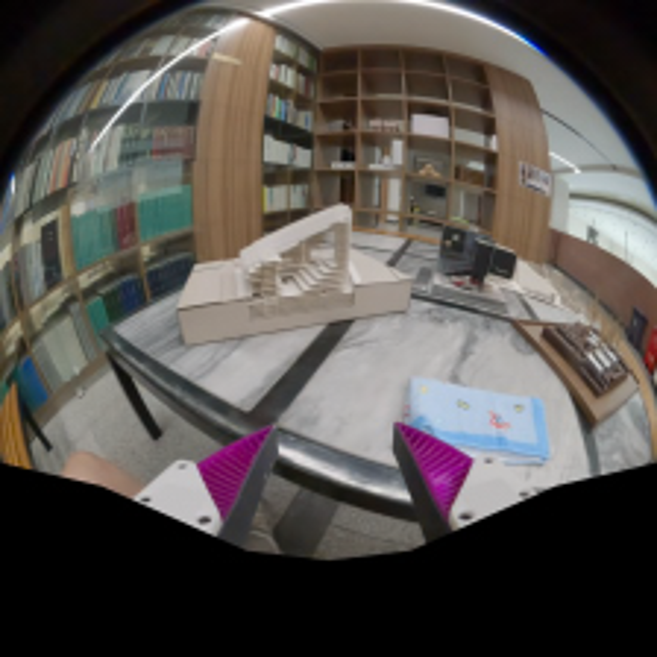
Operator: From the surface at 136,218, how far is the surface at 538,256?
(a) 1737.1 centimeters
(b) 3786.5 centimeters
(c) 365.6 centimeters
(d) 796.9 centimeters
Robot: c
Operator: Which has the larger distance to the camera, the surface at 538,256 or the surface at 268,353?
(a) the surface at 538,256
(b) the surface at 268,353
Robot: a
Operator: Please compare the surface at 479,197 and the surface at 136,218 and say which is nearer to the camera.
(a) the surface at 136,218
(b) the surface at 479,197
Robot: a
